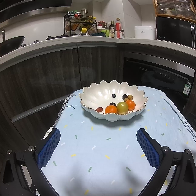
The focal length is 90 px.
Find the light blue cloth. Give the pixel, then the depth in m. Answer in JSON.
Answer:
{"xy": [99, 151], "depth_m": 0.227}

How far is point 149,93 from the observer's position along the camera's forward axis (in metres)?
0.493

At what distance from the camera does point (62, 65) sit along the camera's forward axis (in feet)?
1.715

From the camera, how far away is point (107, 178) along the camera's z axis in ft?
0.509

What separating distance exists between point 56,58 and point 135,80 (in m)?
0.620

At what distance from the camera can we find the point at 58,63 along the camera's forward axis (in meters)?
0.500

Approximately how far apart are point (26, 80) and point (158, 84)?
0.862 meters

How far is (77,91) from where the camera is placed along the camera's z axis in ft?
1.817

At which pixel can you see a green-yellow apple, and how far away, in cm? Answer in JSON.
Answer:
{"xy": [122, 107], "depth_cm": 33.1}

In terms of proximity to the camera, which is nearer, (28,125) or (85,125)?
(85,125)

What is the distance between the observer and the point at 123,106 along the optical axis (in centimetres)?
33.1

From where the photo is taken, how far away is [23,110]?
458 millimetres

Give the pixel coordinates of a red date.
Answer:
(99, 109)

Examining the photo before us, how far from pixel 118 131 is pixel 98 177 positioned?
16.4 centimetres

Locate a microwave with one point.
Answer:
(179, 32)

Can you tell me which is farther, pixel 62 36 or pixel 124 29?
pixel 124 29

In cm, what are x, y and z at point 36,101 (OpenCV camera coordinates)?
(-39.7, 2.0, 50.3)

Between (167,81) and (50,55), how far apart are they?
753 millimetres

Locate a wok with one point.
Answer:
(10, 44)

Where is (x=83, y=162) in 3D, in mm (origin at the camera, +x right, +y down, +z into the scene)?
(-38, 166, 194)

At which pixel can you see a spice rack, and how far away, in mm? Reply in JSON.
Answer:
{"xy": [80, 25], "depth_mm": 802}

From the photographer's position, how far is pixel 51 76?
1.673ft
